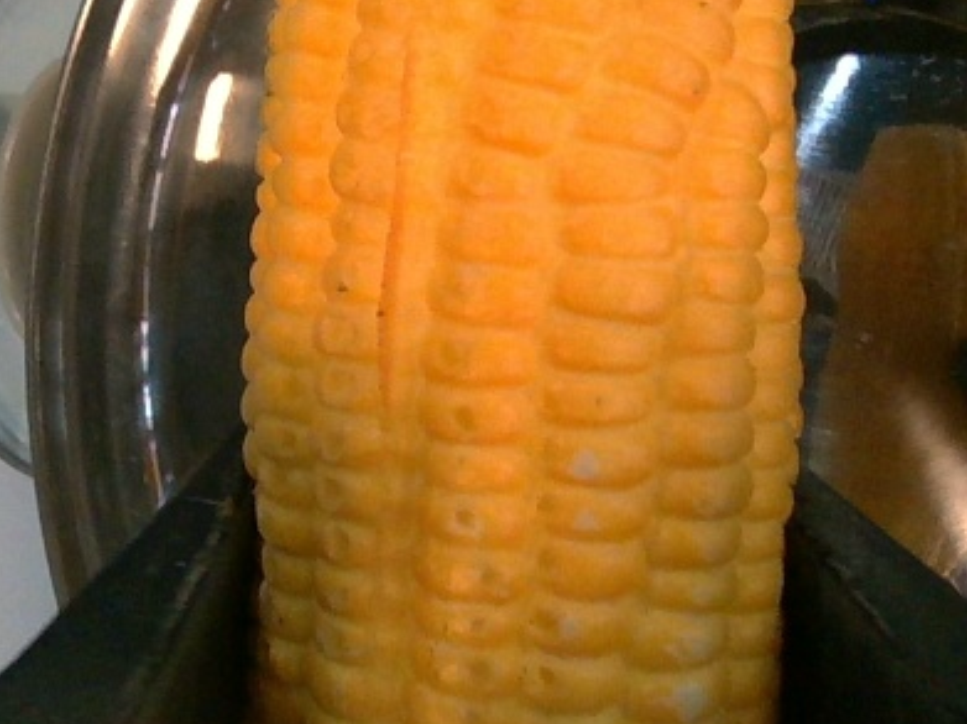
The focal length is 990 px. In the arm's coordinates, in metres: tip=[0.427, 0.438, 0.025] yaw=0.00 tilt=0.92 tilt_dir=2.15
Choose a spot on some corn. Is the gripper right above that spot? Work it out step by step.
Corn: pixel (528, 245)
Going straight down, the gripper lands at: (493, 455)
Gap right in the image ≈ 0.019 m
Gap up in the image ≈ 0.015 m
Image right, in the arm's axes = (cos(yaw), sin(yaw)) = (cos(0.00), sin(0.00)) = (1.000, 0.000)
Image up, in the arm's axes = (-sin(yaw), cos(yaw)) = (0.000, 1.000)
Move = gap right · image right + gap up · image up = 0.019 · (1.000, 0.000) + 0.015 · (0.000, 1.000) = (0.019, 0.015) m
Target = tip + move = (0.427, 0.438) + (0.019, 0.015) = (0.446, 0.453) m
Length of the move = √(0.019² + 0.015²) = 0.024 m
Lined up (within 0.02 m)? 0.024 ≥ 0.02, so no
